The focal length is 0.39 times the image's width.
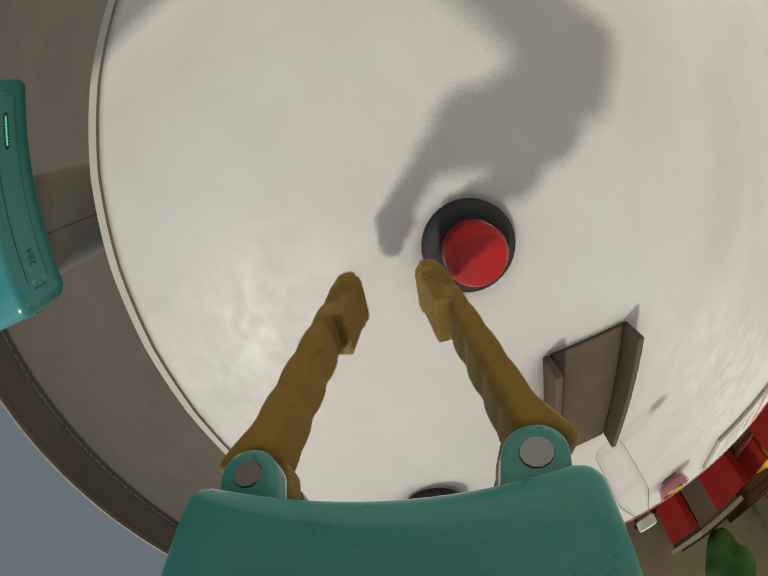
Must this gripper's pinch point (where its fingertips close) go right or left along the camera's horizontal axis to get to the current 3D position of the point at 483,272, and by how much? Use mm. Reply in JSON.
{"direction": "right", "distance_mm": 60}

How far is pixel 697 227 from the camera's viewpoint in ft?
0.65

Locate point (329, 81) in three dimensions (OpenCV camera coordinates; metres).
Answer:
(-0.036, -0.137, 0.166)

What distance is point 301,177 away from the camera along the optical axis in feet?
0.64

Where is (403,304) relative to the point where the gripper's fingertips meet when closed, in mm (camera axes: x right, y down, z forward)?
(11, 11, 58)

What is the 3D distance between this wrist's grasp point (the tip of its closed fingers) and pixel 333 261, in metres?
0.06

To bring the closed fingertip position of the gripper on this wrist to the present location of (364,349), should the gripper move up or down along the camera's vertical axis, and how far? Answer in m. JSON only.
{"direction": "down", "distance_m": 0.050}

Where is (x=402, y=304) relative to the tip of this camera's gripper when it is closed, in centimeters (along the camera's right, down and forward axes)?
(1.0, 1.1, 5.8)

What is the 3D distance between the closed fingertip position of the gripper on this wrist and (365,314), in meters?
0.02

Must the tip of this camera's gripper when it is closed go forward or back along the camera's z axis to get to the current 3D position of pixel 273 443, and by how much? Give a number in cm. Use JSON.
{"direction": "back", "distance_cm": 9.5}

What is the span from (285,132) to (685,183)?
36.6cm

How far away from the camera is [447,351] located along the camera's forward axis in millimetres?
254

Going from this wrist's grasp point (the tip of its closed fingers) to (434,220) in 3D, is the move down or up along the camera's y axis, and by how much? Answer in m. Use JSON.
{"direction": "up", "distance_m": 0.047}

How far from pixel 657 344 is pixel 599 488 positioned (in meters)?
0.37

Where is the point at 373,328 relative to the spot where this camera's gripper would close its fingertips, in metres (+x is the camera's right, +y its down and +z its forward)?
(-0.013, 0.031, 0.067)

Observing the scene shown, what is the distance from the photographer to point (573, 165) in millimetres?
185

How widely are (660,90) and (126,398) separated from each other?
2.50 metres

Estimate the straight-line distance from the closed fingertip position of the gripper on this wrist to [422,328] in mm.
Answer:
79

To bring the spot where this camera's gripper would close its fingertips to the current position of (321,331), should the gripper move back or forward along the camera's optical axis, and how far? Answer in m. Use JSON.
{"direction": "back", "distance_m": 0.044}

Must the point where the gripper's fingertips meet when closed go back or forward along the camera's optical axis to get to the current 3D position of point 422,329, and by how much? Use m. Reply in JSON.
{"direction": "forward", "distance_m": 0.067}
